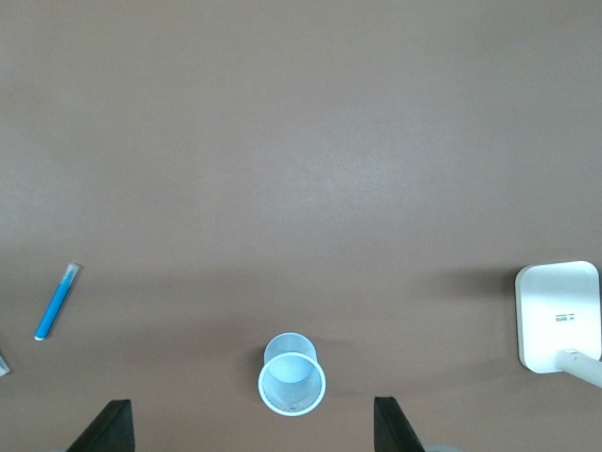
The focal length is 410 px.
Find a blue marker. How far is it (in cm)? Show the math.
Location: (60, 294)
Edges: (38, 339), (74, 264)
Apparent span = sqrt((74 - 38)^2 + (339 - 264)^2) = 83 px
True span: about 13.2 cm
Distance from the camera = focal length * true span / apparent span = 410 * 13.2 / 83 = 65.2 cm
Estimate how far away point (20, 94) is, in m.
0.612
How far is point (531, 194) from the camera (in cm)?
61.7
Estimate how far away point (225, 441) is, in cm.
65.8
